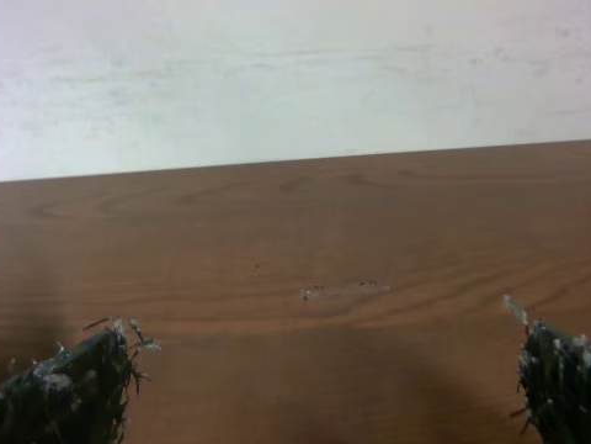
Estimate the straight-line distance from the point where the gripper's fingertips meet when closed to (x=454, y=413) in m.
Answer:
0.208

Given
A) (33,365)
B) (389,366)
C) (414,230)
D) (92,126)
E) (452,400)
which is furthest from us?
(92,126)

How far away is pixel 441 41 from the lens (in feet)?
1.761

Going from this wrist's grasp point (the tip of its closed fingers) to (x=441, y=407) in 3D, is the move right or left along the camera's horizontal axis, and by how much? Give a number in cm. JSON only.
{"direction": "right", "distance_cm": 9.2}

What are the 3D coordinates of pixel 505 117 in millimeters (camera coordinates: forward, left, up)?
(594, -322, 160)

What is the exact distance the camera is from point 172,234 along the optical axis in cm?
46.3

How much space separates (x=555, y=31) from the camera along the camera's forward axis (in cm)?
53.1

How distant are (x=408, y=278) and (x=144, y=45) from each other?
0.448m

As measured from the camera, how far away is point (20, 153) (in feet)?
1.987

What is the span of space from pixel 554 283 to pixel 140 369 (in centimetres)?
35.7

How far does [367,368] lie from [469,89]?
45.9 centimetres

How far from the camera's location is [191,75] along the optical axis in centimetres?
55.4

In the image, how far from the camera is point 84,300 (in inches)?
14.87

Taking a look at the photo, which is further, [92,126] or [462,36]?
[92,126]

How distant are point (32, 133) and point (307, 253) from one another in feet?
1.503

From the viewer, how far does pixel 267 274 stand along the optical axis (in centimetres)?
39.1

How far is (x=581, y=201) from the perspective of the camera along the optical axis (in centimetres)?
46.0

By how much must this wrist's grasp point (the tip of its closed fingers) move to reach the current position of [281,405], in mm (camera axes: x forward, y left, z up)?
(176, 14, -89)

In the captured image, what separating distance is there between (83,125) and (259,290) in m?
0.401

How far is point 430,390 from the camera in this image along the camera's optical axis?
270 mm

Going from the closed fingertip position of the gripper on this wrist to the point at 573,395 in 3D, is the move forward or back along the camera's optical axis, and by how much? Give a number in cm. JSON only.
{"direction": "back", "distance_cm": 2.5}

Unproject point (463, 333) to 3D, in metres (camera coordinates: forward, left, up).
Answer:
(0.309, -0.133, -0.088)

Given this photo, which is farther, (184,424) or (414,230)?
(414,230)

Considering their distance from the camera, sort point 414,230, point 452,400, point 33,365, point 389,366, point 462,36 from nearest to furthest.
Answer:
point 452,400 → point 389,366 → point 33,365 → point 414,230 → point 462,36

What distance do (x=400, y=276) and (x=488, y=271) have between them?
0.083 metres

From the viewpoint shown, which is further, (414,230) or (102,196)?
(102,196)

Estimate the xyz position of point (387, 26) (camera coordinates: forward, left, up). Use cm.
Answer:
(52.7, -12.4, 26.2)
